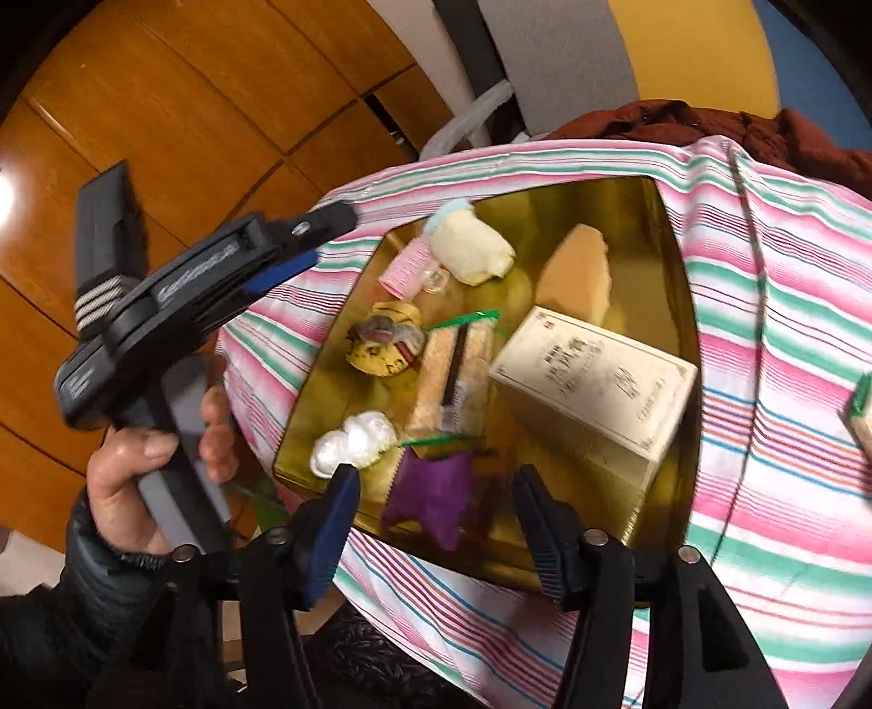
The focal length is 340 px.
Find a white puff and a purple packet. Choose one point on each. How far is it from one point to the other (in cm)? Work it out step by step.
White puff: pixel (355, 442), depth ~ 23.4 cm
Purple packet: pixel (436, 488), depth ~ 17.5 cm
Gap in the image plane ~ 6.0 cm
Depth gap = 23.4 - 17.5 = 5.9 cm
Distance = sqrt(gap in the image plane**2 + depth gap**2) = sqrt(6.0**2 + 5.9**2) = 8.4 cm
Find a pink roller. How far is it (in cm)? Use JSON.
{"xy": [412, 268], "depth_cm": 30.6}
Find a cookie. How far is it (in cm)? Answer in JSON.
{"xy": [385, 344], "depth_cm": 25.4}
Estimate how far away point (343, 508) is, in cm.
9.7
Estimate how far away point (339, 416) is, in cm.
29.1
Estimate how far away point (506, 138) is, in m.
0.907
